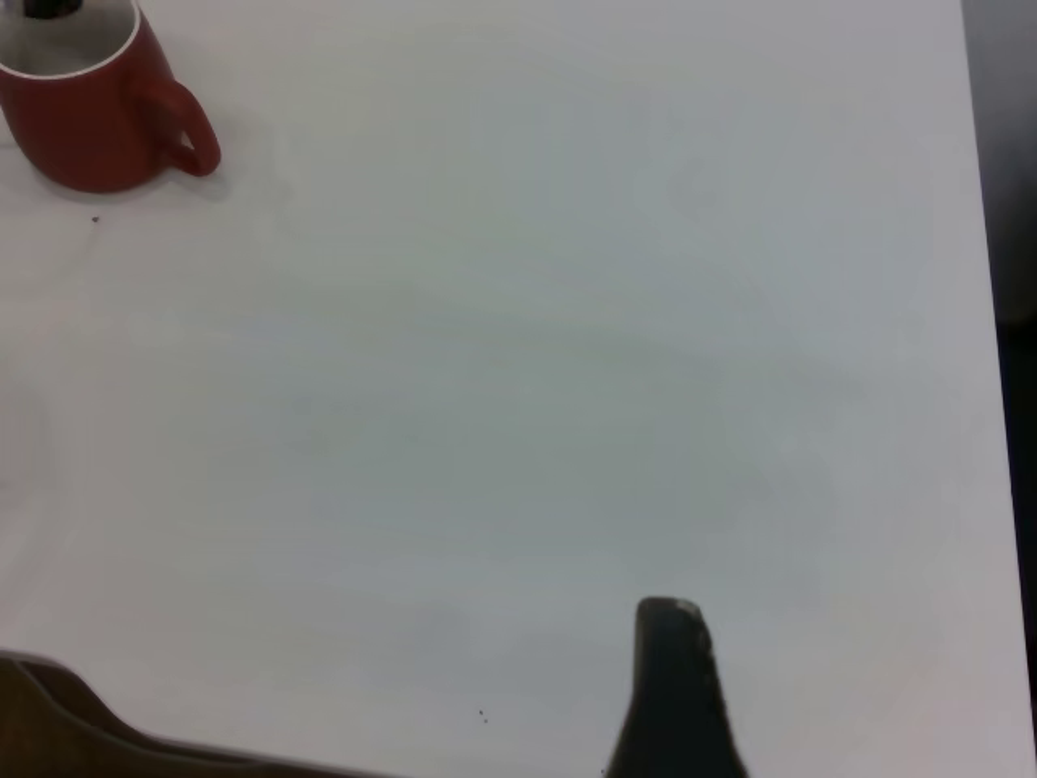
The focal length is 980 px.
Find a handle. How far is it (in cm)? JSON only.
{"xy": [167, 96], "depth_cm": 52.8}
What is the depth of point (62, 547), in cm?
48.2
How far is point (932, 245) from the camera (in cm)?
59.5
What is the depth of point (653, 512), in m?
0.51
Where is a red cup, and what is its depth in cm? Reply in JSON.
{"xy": [99, 114], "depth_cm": 52.2}
